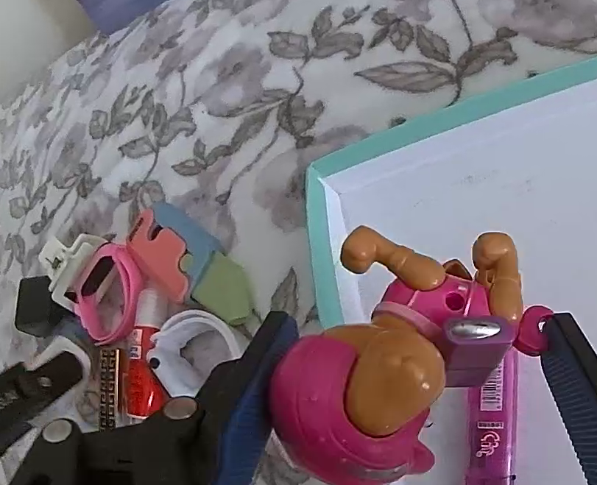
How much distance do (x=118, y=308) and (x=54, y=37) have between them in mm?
485

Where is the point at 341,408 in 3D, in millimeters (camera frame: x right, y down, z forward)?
(7, 33, 86)

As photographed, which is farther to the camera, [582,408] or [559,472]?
[559,472]

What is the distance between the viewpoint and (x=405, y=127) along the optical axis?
19.5 centimetres

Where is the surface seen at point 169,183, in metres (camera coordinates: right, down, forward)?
(-0.091, -0.038, 0.306)

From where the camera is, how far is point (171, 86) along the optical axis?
1.150 feet

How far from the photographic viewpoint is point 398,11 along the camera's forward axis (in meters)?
0.26

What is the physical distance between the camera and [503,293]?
10.1 centimetres

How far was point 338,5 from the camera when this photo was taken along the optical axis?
0.959 ft

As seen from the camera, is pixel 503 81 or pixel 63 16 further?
pixel 63 16

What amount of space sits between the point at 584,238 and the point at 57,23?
0.67 m

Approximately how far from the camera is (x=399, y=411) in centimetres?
8.3

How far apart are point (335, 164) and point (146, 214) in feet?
0.44

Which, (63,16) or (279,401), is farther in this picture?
(63,16)

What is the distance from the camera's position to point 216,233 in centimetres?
26.8

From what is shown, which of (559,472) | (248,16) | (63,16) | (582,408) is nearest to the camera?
(582,408)

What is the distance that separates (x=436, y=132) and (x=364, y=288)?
8.0 cm

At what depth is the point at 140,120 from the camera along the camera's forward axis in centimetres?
35.6

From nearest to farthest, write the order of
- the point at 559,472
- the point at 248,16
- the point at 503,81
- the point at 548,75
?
the point at 559,472 → the point at 548,75 → the point at 503,81 → the point at 248,16

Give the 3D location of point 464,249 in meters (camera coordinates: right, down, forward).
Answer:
(0.073, 0.004, 0.191)

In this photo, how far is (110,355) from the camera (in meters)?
0.27

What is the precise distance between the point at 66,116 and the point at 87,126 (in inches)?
2.56

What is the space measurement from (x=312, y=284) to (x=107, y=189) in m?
0.21
